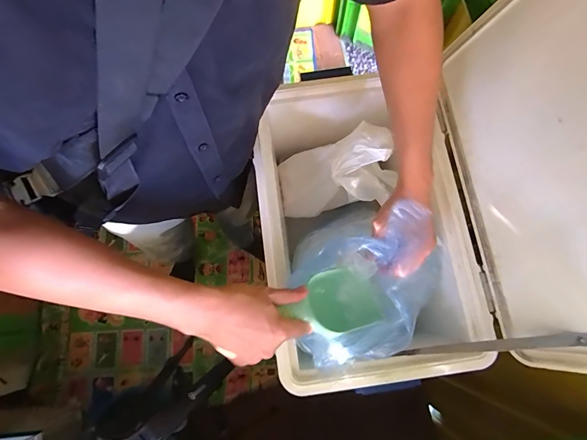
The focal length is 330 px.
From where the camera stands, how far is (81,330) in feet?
3.852

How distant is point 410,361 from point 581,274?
239mm

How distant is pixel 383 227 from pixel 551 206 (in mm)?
208

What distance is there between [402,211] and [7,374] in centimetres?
124.9

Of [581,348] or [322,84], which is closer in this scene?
[581,348]

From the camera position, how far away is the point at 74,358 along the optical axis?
119.6 cm

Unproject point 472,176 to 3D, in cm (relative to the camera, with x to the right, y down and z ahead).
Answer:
(27.0, -6.5, 50.0)

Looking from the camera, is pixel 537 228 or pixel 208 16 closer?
pixel 208 16

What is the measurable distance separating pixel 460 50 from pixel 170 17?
45.3cm

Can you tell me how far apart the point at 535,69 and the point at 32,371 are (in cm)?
148.8

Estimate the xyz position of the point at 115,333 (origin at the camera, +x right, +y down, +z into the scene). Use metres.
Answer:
(-0.638, 0.405, 1.187)

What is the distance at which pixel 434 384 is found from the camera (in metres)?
1.075

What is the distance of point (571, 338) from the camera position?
0.395 meters

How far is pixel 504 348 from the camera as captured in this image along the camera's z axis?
0.440 metres

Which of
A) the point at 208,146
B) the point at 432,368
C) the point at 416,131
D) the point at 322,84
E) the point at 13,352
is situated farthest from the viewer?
the point at 13,352

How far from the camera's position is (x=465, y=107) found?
1.644 feet

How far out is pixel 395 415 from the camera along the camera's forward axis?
3.877 feet

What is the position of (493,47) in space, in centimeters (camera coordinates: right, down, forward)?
(27.3, -23.6, 45.2)

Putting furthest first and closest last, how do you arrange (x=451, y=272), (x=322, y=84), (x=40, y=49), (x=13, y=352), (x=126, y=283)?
1. (x=13, y=352)
2. (x=322, y=84)
3. (x=451, y=272)
4. (x=126, y=283)
5. (x=40, y=49)

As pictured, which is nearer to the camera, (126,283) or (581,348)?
(126,283)

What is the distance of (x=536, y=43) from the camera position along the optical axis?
412 millimetres

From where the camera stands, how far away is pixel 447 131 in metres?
0.547

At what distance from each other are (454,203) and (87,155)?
1.638 feet
